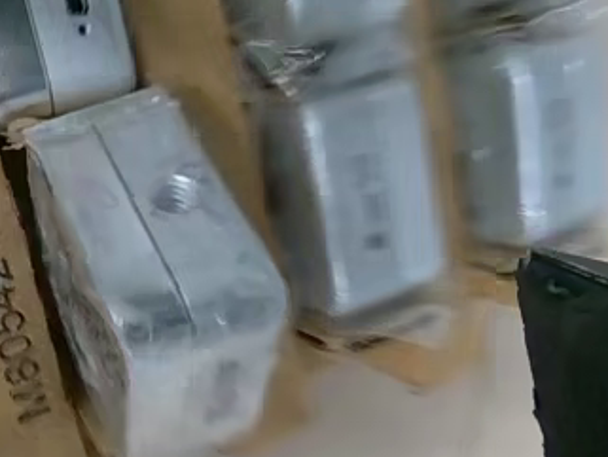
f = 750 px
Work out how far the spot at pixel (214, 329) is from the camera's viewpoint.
about 4.0 inches

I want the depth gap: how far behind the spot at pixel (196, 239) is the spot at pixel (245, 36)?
about 0.9 inches

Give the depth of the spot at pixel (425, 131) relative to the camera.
about 5.7 inches

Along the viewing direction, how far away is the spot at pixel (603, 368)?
about 3.3 inches

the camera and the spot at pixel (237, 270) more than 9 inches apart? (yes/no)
no

